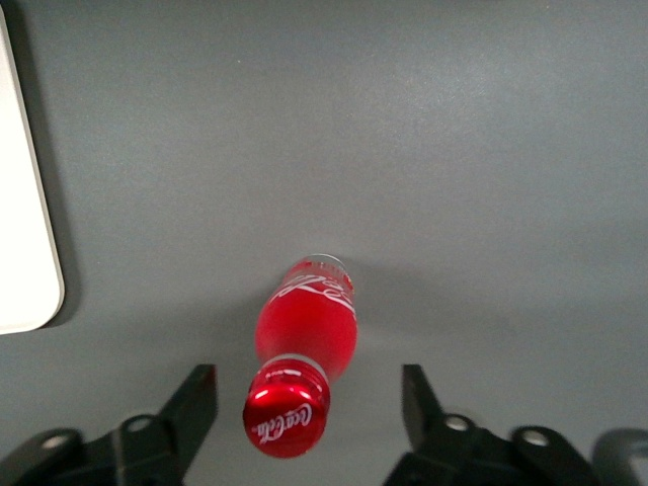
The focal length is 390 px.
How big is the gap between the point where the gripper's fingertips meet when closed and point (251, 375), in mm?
170

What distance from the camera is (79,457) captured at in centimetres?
10.0

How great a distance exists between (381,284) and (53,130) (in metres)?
0.271

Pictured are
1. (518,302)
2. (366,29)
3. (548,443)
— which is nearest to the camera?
(548,443)

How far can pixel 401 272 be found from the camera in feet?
0.986

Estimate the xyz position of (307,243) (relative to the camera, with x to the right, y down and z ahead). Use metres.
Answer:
(-0.016, 0.000, 0.298)

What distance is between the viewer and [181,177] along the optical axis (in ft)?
0.957

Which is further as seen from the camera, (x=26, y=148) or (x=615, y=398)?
(x=615, y=398)

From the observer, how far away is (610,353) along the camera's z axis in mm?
308

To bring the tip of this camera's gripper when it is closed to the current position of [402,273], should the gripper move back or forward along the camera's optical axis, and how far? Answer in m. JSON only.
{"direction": "forward", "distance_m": 0.146}

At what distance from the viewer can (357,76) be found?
284mm

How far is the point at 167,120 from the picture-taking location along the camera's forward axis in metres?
0.287

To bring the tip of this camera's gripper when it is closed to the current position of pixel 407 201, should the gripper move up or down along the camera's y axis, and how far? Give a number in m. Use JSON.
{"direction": "up", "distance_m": 0.085}

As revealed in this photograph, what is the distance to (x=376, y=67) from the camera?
284 millimetres

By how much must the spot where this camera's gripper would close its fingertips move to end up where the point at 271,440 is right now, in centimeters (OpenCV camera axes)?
(-0.8, 0.8, -3.4)

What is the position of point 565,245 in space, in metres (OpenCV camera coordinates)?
(0.183, 0.001, 0.299)

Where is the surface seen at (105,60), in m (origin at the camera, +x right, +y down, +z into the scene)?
(-0.162, -0.134, 0.282)

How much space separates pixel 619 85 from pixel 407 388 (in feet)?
0.970

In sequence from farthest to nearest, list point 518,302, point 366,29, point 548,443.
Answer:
point 518,302
point 366,29
point 548,443

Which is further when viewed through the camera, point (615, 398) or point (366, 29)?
point (615, 398)

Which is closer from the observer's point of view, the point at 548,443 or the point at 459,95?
the point at 548,443

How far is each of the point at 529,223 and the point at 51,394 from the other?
1.314ft

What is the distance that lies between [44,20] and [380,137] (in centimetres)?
25.6

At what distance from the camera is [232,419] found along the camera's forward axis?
0.313 m

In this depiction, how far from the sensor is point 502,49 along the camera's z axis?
28.2cm

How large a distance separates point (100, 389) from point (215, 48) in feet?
0.916

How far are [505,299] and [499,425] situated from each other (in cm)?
10.5
